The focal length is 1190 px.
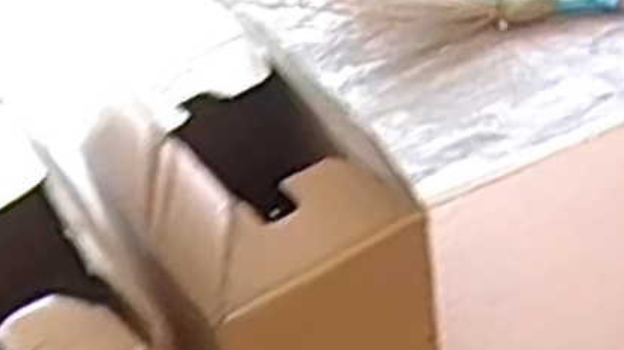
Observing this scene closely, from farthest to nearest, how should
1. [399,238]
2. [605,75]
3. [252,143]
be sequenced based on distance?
[605,75] > [252,143] > [399,238]

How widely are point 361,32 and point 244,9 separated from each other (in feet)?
0.834

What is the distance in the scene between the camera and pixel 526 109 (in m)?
2.304

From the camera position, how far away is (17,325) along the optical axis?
0.577 meters

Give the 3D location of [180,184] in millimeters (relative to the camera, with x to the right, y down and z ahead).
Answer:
(-65, 5, 591)

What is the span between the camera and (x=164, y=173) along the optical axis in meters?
0.604

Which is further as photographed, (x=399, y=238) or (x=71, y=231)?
(x=399, y=238)

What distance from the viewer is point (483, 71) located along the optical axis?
243.7 cm

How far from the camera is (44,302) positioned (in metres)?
0.583

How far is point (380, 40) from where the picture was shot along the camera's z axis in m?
2.536

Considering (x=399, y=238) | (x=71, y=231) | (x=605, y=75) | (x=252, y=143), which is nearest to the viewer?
(x=71, y=231)

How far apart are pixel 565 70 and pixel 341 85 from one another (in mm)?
456

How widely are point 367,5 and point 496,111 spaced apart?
0.487 m

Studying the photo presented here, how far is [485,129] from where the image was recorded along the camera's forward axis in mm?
2291

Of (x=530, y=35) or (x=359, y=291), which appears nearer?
(x=359, y=291)

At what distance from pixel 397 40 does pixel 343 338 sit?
1936 mm

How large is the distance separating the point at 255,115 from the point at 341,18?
6.097ft

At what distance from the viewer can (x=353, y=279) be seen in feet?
2.073

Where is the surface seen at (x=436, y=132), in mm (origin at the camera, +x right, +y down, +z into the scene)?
(244, -83, 2334)

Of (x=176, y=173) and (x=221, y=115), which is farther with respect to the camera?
(x=221, y=115)

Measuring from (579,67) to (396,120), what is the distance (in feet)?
1.285

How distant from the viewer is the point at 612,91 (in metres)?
2.339

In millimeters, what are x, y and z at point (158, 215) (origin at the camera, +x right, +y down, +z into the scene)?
(-79, 21, 612)
